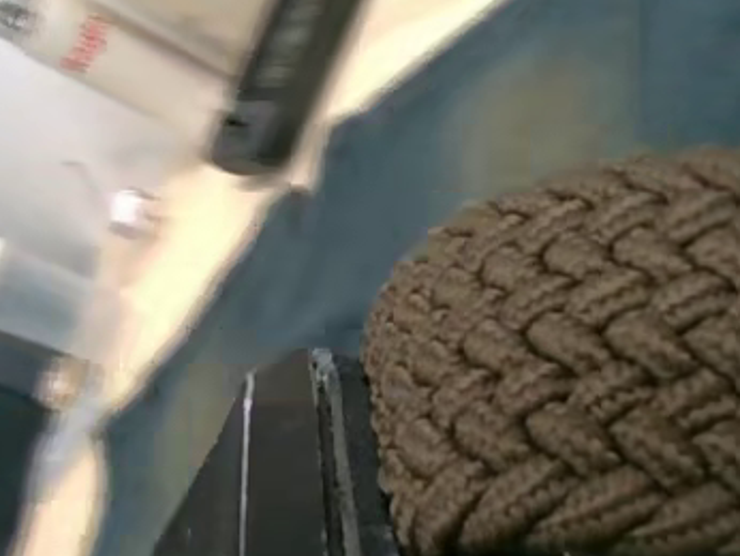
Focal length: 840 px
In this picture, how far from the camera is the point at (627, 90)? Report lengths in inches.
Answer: 11.9 in
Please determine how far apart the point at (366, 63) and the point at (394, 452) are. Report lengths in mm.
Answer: 485 mm
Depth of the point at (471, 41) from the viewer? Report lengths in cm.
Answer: 42.5 cm
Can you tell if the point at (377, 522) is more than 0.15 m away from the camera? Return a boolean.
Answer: false
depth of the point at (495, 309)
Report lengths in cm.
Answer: 6.4 cm
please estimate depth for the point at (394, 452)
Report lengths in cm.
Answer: 6.5 cm
